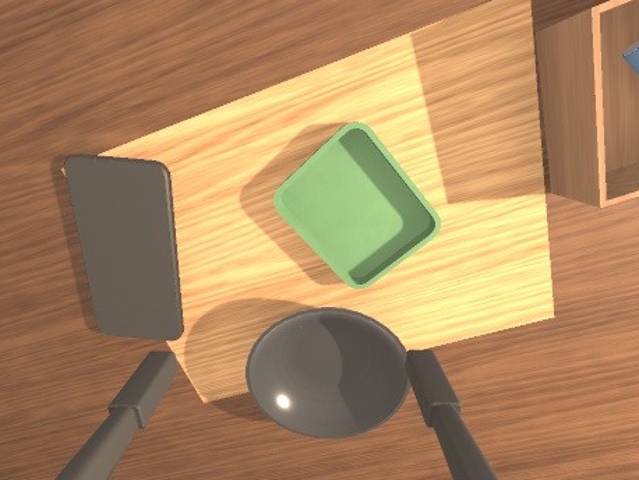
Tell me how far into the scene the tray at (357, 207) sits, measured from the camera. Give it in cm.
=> Roughly 23.8cm
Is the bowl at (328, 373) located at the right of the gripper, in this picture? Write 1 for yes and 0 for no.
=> 1
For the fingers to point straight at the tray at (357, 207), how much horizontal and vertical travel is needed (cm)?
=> Right 3.9cm, up 2.4cm
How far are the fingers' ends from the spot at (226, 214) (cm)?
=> Roughly 15.9cm
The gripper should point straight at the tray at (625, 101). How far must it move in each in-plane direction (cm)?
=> Right 20.7cm, up 9.4cm
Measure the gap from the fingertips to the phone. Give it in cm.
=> Roughly 19.6cm
